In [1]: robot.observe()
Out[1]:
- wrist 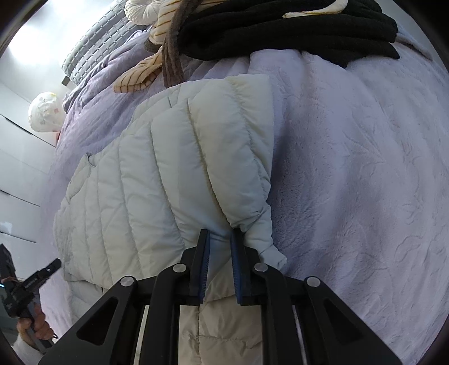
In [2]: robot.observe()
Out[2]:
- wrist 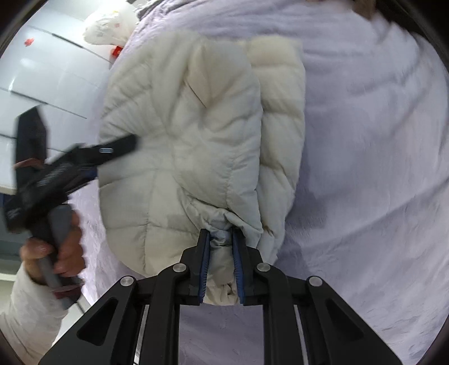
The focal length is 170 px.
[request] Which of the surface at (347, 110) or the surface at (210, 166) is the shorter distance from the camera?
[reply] The surface at (210, 166) is the nearer one.
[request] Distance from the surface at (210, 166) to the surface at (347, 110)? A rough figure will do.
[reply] Just about 17 centimeters.
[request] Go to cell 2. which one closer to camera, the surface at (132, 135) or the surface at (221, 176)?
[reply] The surface at (221, 176) is nearer.
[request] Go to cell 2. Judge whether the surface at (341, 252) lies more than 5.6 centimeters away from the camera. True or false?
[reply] True
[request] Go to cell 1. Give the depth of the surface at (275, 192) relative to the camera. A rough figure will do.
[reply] I'd estimate 12 centimeters.
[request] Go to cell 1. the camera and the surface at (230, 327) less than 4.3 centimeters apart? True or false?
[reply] False
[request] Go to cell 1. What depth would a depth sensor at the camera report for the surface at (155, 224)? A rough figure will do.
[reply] That's 11 centimeters.
